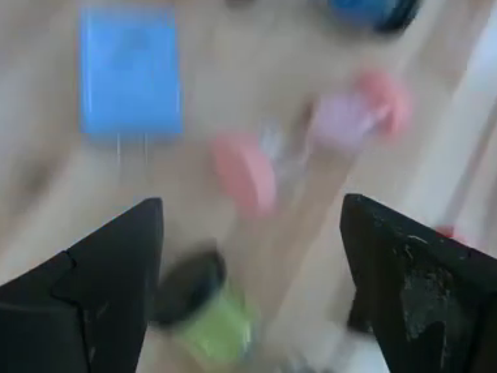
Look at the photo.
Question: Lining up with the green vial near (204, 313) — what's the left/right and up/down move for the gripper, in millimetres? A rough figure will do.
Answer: 17 to the left, 73 down

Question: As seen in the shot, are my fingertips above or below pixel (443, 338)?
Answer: above

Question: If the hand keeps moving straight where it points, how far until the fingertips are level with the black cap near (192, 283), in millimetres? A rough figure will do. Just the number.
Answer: 56

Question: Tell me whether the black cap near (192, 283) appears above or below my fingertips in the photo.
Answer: below

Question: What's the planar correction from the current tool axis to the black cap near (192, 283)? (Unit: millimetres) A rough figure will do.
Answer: 22 to the left, 66 down

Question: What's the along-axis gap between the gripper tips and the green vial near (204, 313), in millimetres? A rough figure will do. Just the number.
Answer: 45

